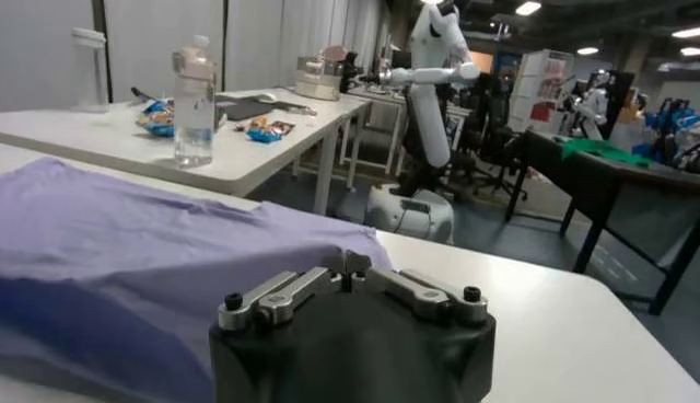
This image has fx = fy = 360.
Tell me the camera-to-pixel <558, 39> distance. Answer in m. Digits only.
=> 6.1
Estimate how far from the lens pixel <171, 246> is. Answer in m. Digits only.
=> 0.4
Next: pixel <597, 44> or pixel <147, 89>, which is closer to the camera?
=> pixel <147, 89>
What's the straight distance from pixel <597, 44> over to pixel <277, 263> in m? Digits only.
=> 7.4
